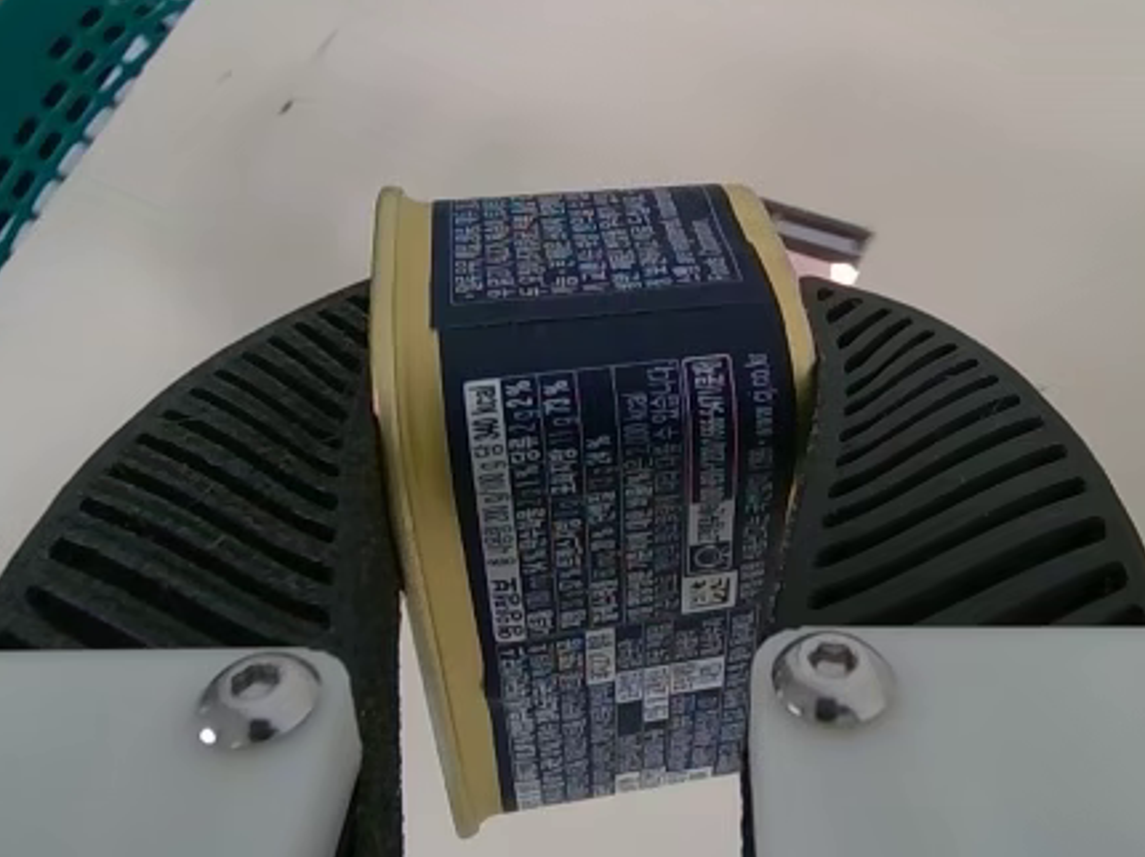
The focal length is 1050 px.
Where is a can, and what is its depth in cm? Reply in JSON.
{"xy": [592, 357], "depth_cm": 10.4}
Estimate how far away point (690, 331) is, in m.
0.107
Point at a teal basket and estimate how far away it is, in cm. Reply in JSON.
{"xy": [30, 83], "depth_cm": 76.5}
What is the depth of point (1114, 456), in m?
0.259
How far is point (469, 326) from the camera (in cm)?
10.3
